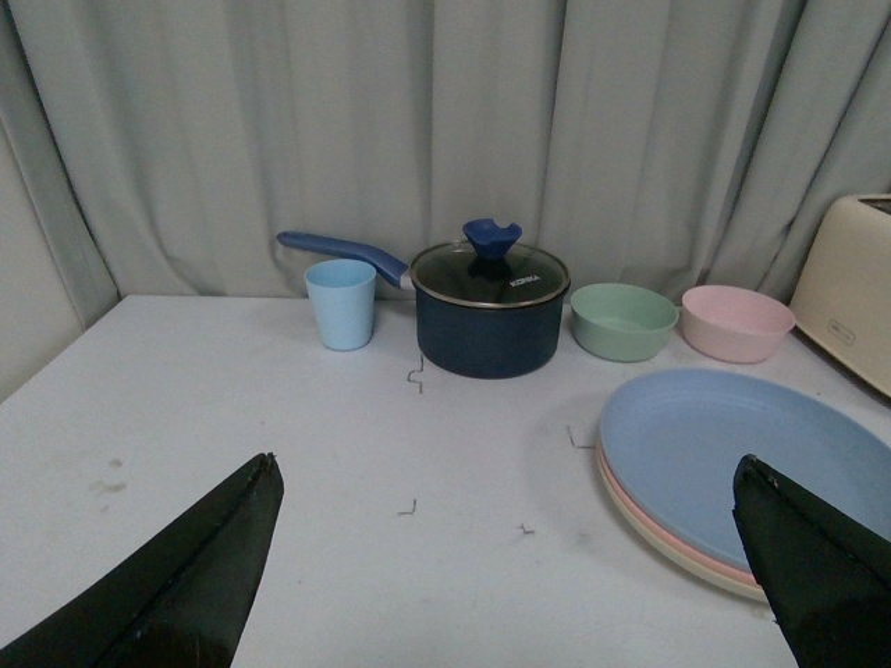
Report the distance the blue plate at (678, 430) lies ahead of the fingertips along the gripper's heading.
Still 30.9 centimetres.

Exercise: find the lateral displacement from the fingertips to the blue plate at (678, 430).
Probably 19.9 centimetres to the right.

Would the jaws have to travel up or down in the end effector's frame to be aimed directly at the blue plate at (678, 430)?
It's down in the gripper's frame.

